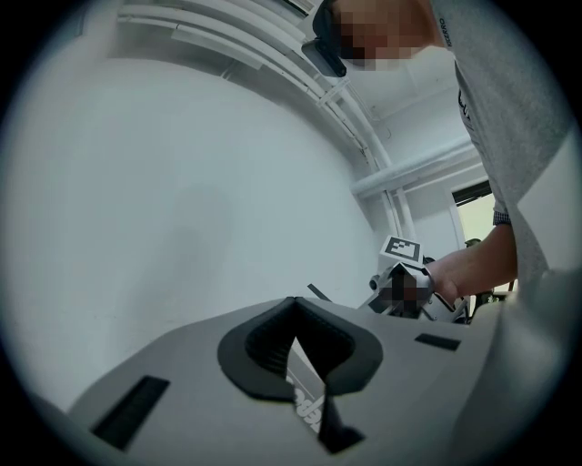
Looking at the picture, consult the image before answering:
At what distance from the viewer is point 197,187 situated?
0.471 m

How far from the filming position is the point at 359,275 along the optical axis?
3.694 feet

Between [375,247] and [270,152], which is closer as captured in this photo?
[270,152]

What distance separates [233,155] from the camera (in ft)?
2.007

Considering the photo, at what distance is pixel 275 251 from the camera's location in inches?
25.22

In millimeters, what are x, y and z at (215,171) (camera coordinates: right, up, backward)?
(-339, 258, -534)

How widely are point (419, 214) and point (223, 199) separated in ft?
6.229

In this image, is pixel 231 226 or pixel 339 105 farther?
pixel 339 105

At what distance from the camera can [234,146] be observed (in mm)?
626

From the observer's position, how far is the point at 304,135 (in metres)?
1.089

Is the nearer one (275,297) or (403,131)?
(275,297)

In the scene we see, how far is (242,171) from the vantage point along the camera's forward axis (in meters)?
0.625

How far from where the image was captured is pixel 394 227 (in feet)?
4.455

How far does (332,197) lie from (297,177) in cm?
38.2

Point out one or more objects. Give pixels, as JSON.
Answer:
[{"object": "notebook", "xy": [305, 387]}]

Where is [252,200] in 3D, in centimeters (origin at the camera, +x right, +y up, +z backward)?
(-18.6, 13.7, -62.6)

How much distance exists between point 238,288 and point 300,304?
471 mm

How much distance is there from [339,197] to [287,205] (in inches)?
24.91
